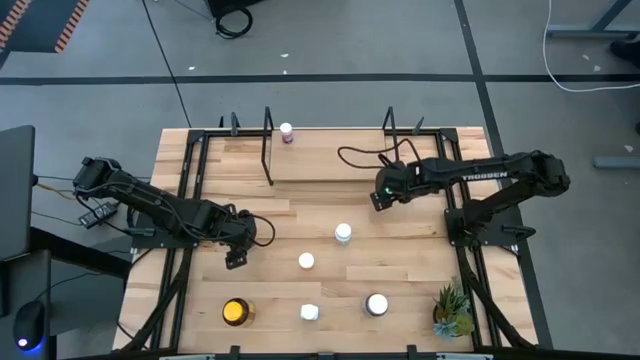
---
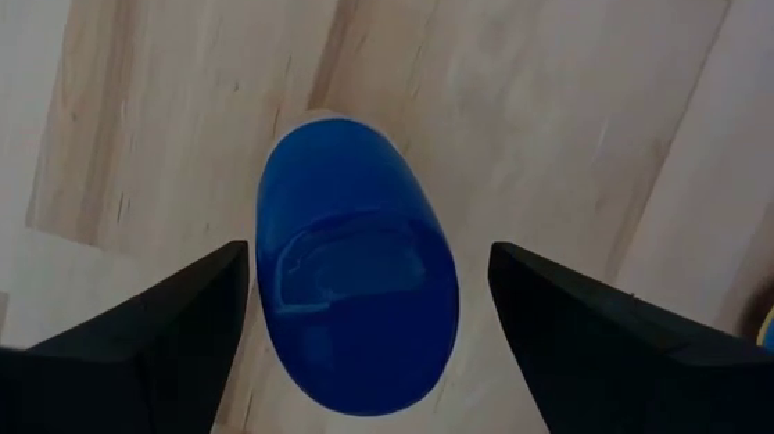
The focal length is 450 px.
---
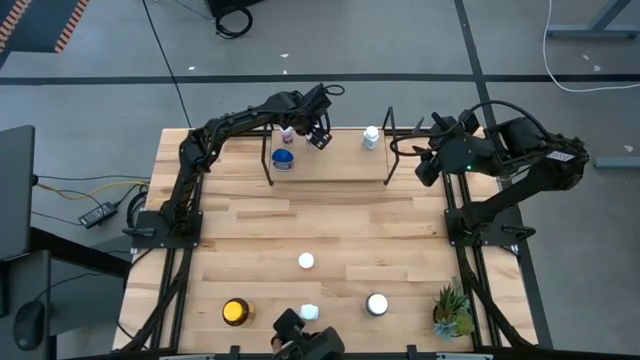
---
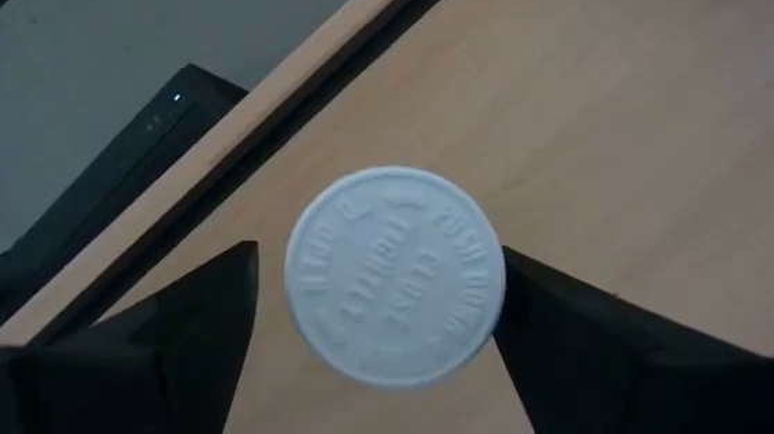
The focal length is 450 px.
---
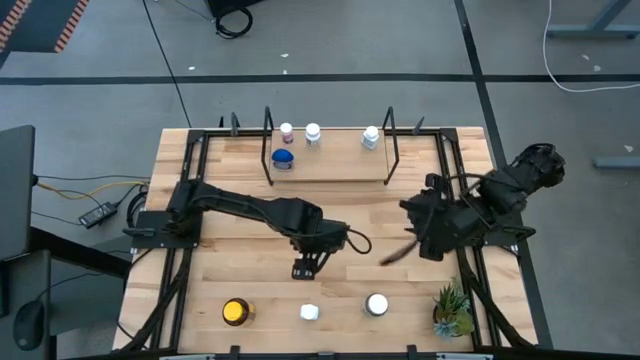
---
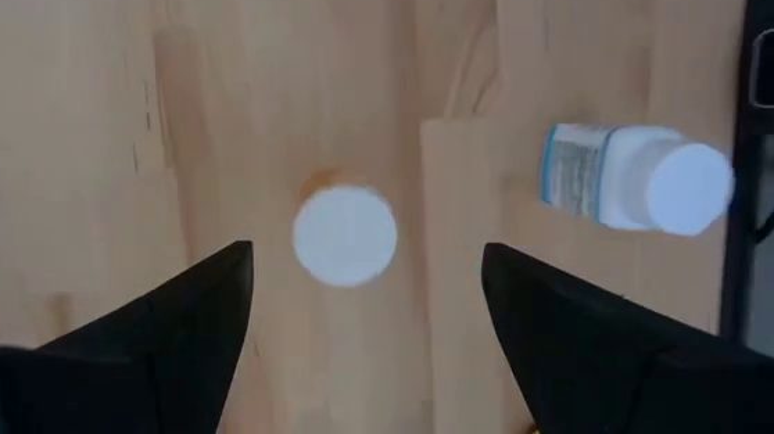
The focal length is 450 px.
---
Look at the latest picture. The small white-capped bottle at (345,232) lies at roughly 7.6in from the camera.
